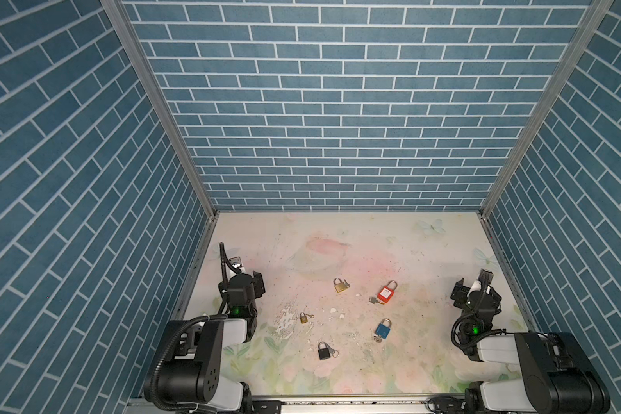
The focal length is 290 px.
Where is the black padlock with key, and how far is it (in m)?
(325, 352), 0.855 m
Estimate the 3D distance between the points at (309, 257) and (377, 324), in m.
0.352
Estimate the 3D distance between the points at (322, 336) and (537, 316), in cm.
72.6
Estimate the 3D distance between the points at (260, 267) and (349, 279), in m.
0.334
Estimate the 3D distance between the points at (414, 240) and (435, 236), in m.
0.092
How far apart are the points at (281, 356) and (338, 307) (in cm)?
23.0
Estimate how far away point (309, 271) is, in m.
1.048
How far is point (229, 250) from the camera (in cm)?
110.5
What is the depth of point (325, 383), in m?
0.807
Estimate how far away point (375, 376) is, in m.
0.822
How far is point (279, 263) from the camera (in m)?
1.074
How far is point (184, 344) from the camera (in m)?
0.510
